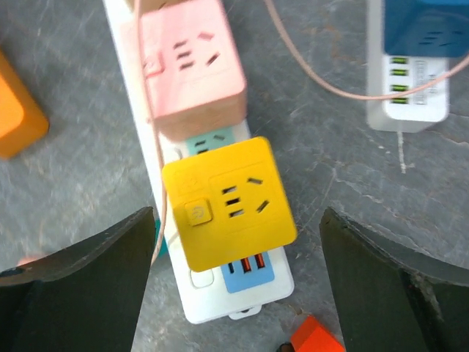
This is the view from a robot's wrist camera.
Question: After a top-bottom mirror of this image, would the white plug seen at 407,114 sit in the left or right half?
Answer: Right

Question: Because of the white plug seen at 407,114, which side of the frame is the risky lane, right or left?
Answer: Right

